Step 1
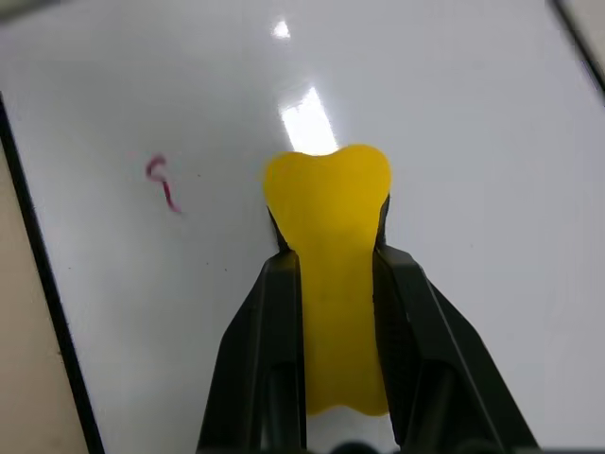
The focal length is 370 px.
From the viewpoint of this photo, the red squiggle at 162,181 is 0.128 m away.
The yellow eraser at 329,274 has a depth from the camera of 0.092 m.
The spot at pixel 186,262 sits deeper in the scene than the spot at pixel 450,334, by 0.059 m.
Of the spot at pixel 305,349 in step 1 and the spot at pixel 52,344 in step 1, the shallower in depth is the spot at pixel 305,349 in step 1.
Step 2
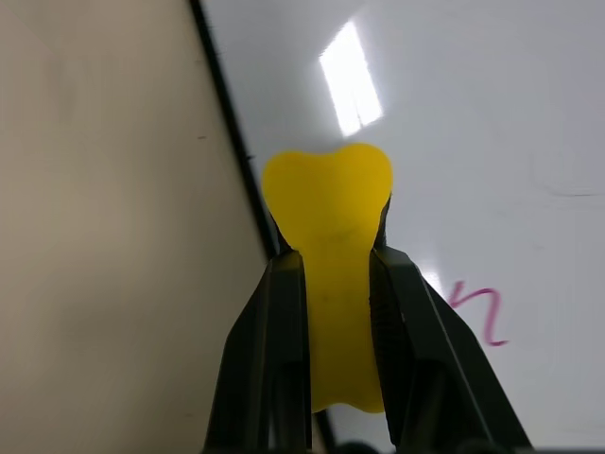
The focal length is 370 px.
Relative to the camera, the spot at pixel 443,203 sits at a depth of 0.117 m.
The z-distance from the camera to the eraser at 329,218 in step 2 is 0.093 m.
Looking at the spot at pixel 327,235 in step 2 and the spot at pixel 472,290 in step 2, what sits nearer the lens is the spot at pixel 327,235 in step 2.
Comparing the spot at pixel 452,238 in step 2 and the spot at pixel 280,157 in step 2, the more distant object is the spot at pixel 452,238 in step 2.
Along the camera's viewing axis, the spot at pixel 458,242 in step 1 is 0.126 m out.
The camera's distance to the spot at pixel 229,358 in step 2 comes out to 0.064 m.
